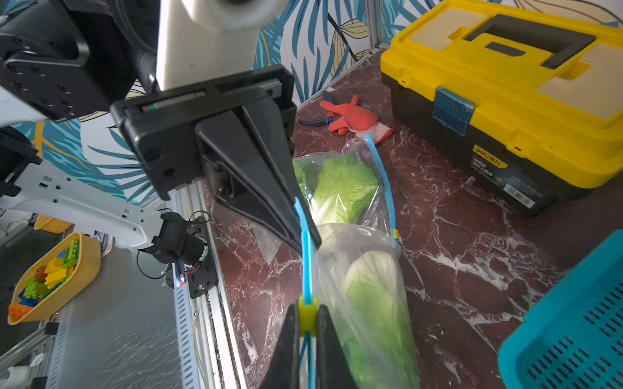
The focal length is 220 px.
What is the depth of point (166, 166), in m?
0.116
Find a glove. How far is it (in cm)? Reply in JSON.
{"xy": [360, 120], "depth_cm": 54.7}
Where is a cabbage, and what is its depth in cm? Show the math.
Location: (347, 188)
Edge pixels: (317, 182), (369, 204)
Apparent size = √((369 - 317)² + (204 - 182)²) = 56 px
True size ≈ 10.2 cm
Depth = focal length · true size / apparent size = 220 · 10.2 / 56 = 40.1 cm
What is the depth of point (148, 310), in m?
0.534
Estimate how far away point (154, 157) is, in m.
0.106
